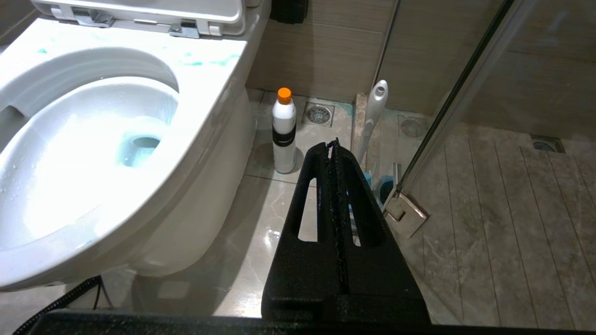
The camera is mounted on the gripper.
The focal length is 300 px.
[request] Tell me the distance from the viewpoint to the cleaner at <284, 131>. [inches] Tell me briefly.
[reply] The z-distance from the camera to the cleaner at <284, 131> is 29.2 in.
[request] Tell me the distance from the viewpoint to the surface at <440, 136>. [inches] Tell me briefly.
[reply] The z-distance from the camera to the surface at <440, 136> is 14.6 in.
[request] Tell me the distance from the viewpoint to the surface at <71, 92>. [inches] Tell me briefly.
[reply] The z-distance from the camera to the surface at <71, 92> is 22.5 in.
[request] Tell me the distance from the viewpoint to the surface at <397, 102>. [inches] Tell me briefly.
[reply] The z-distance from the camera to the surface at <397, 102> is 38.0 in.
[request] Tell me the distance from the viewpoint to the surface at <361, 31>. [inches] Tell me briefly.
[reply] The z-distance from the camera to the surface at <361, 31> is 33.2 in.
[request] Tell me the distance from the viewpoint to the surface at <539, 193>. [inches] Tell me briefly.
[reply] The z-distance from the camera to the surface at <539, 193> is 34.0 in.
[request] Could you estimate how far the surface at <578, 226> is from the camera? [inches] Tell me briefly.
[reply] Relative to the camera, the surface at <578, 226> sits at a depth of 31.8 in.
